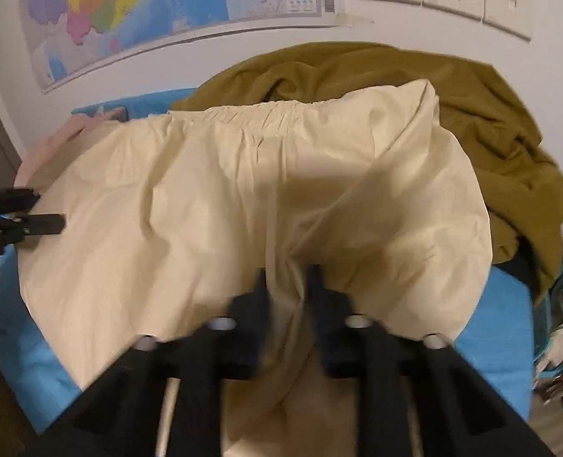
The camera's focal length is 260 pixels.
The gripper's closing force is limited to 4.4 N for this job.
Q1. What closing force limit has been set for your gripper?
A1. The closing force limit is 4.4 N.

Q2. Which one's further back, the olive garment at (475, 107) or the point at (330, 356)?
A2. olive garment at (475, 107)

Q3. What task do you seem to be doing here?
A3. I seem to be handling or folding a piece of clothing.

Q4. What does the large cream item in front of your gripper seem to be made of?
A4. It seems to be made of soft fabric.

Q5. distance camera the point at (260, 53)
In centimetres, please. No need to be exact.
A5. 29

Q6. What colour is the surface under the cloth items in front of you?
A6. The surface under the cloth items is blue.

